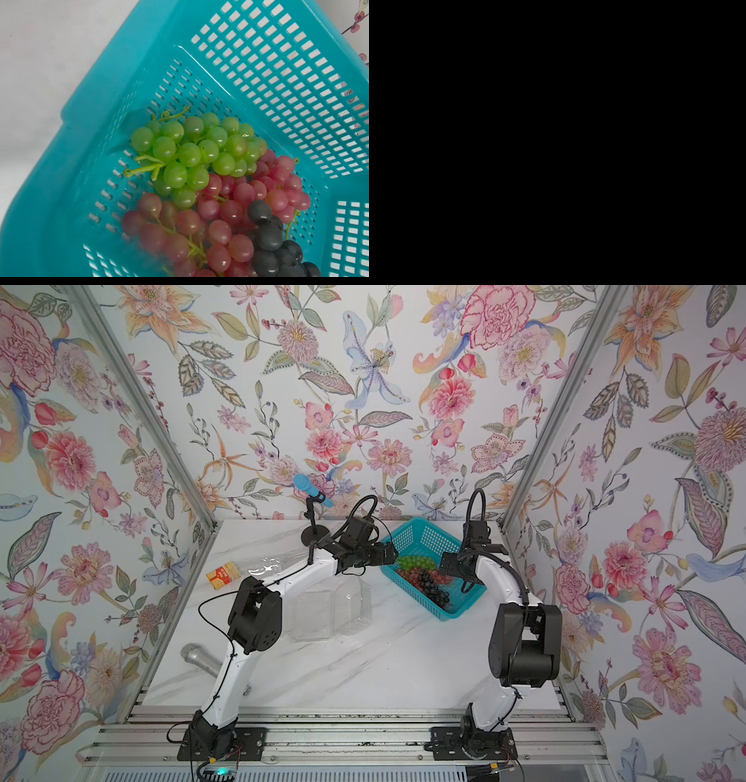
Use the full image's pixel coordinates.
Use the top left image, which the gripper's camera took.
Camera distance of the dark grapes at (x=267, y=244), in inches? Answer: 7.6 inches or so.
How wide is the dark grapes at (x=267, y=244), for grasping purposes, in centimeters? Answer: 2.1 centimeters or so.
